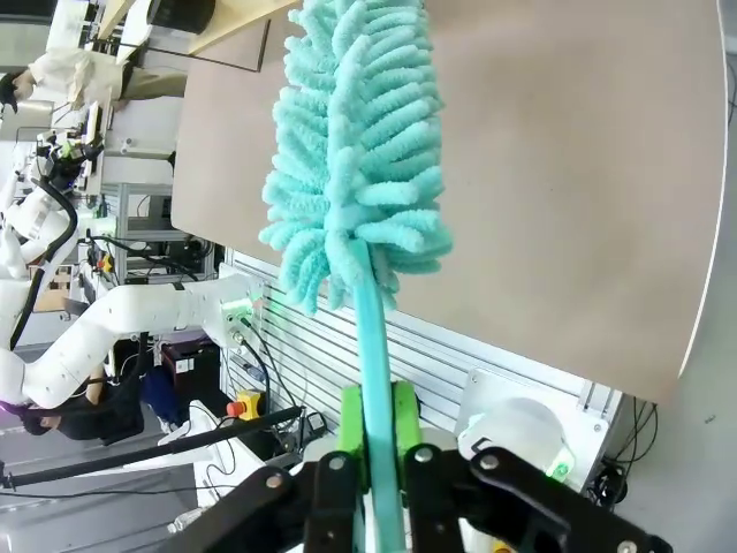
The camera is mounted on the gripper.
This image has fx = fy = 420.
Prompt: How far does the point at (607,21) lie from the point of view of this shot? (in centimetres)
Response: It's about 32.7cm away.

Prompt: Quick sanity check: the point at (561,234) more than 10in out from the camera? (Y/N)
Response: Y

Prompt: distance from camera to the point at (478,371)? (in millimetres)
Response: It's about 605mm away.

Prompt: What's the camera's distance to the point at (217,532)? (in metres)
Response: It's 0.080m away.

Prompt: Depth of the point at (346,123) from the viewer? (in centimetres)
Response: Around 13.1cm.

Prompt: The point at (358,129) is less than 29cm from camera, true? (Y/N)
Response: Y

